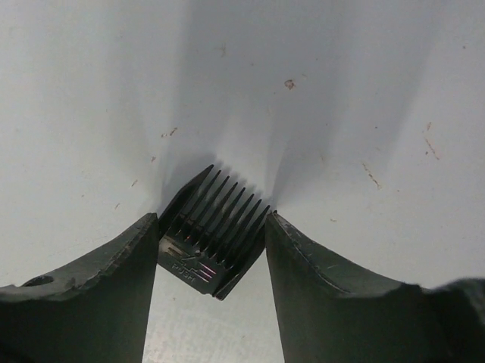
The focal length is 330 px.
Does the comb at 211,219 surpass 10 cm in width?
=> No.
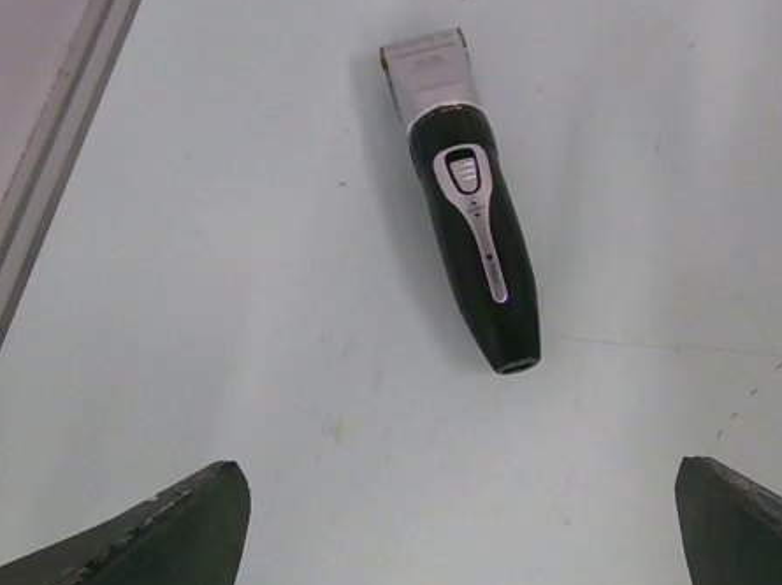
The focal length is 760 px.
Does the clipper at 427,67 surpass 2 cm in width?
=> Yes.
